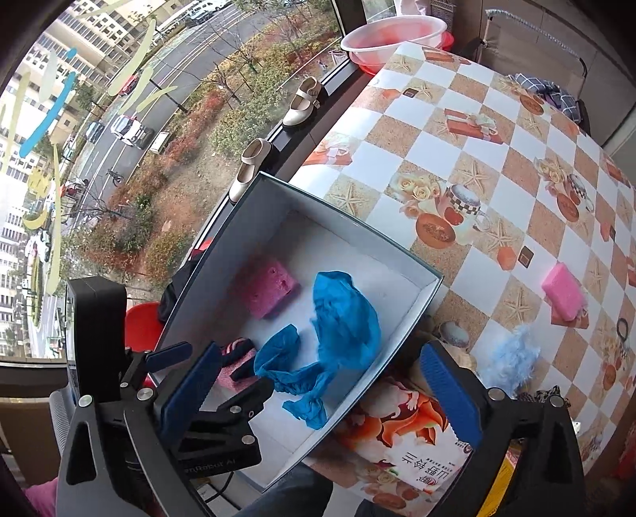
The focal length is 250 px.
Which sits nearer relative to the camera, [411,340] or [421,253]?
[411,340]

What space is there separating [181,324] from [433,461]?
0.316 m

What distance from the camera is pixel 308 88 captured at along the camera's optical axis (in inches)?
27.74

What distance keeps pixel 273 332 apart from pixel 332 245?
0.133 m

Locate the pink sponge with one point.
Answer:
(565, 292)

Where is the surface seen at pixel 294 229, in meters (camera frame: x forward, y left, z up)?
(0.317, 0.034, 0.056)

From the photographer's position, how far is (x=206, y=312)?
0.286m

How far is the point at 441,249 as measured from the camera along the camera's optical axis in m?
0.267

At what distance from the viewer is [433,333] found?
25.5cm

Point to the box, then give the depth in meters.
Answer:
[431, 294], 0.175 meters

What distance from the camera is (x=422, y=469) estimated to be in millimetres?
172

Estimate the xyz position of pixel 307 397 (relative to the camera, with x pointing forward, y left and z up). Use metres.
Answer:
(0.229, 0.013, -0.130)

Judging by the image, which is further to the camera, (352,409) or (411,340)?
(411,340)

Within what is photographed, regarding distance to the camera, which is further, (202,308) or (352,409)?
(202,308)

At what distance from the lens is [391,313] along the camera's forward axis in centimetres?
27.0

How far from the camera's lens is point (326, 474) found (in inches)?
9.89

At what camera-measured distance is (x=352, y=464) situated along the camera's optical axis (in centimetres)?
24.5

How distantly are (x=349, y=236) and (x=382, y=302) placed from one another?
0.084 m

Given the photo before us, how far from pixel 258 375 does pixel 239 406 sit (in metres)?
0.132
